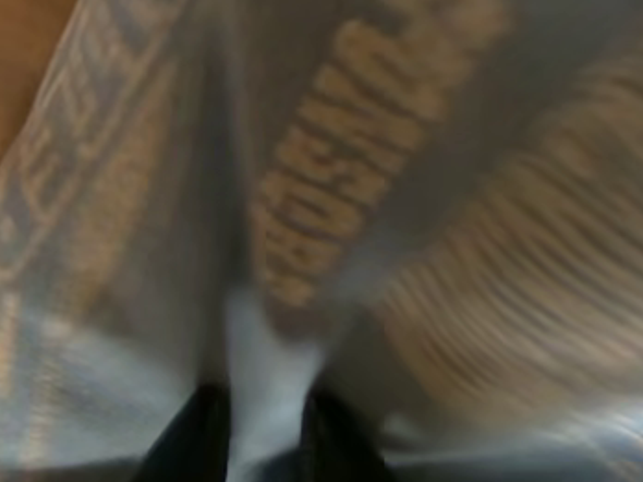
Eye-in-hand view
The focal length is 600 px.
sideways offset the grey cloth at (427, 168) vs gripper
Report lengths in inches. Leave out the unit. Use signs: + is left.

-1.1

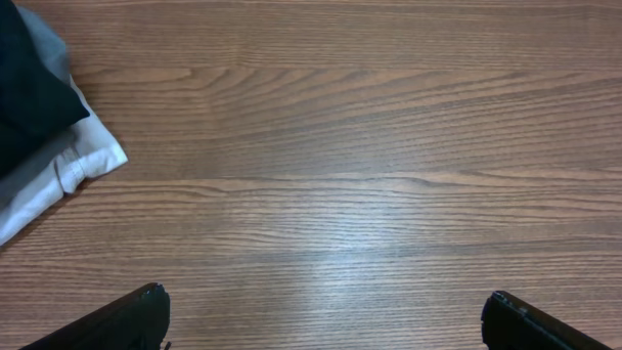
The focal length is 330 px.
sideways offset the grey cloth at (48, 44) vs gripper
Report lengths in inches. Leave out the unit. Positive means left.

8.7

